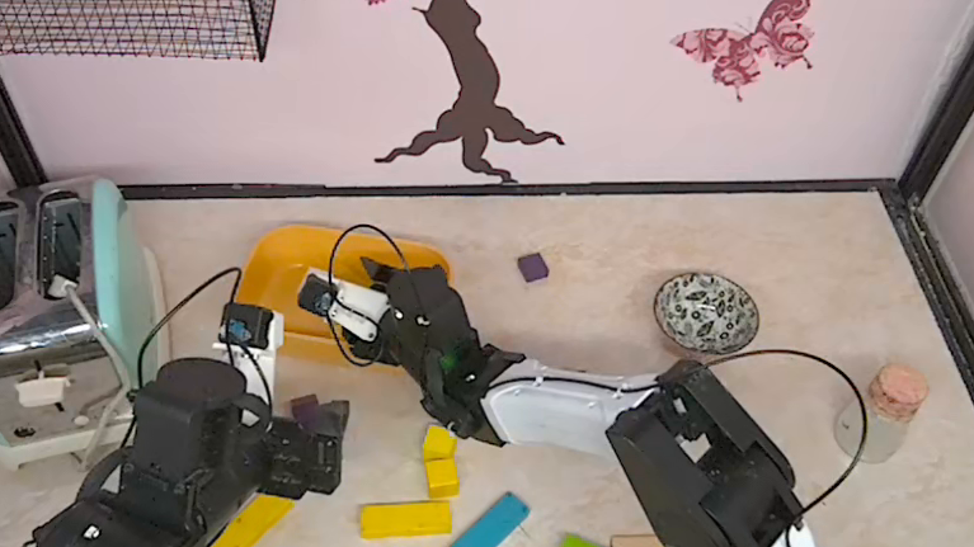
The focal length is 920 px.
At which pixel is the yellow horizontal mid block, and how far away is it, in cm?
(376, 519), 93.2 cm
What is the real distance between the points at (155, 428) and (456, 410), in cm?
32.2
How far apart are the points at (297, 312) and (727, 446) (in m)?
0.42
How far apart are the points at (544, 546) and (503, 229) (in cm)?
44.1
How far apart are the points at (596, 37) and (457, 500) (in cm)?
57.7
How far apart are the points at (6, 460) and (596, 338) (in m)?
0.66
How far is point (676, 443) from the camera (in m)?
0.69
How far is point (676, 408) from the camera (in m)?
0.68
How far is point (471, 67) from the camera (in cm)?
115.3
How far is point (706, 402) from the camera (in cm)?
65.8
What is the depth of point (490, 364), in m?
0.85
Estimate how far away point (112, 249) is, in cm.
92.8
